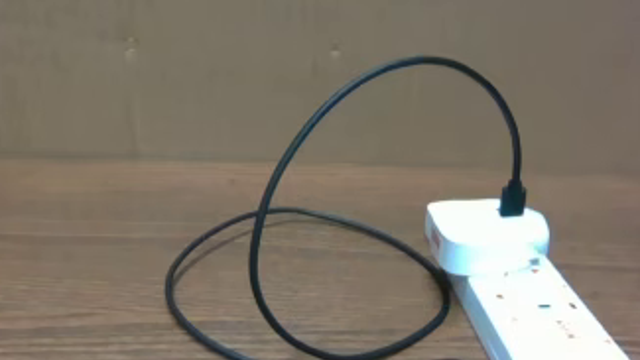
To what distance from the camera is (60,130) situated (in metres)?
0.619

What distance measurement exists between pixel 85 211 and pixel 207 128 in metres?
0.151

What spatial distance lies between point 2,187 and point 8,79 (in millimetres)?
114

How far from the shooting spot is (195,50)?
1.928 feet

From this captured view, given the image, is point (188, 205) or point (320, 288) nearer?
point (320, 288)

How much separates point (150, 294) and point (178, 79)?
9.67 inches

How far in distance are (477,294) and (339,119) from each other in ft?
0.850

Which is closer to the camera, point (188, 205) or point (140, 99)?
point (188, 205)

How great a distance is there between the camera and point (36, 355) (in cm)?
36.4

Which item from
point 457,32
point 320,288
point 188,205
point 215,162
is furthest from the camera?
point 215,162

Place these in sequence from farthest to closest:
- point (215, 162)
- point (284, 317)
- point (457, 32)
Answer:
point (215, 162)
point (457, 32)
point (284, 317)

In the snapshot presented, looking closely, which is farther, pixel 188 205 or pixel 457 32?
pixel 457 32

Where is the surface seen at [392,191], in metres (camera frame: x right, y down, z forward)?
(0.062, 0.010, 0.584)

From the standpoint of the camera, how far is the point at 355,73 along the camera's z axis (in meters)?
0.600

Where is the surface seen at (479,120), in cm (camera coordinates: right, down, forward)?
(14.5, -5.5, 62.2)

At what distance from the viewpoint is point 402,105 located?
24.16 inches

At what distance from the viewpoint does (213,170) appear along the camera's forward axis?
0.614 metres

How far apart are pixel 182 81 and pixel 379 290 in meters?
0.286

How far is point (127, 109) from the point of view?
61.1 cm

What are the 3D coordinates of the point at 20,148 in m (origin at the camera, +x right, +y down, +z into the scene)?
(-0.310, -0.033, 0.627)

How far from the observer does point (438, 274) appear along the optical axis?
0.468 meters

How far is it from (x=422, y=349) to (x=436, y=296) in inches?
2.36

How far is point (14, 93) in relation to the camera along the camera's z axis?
60.2cm
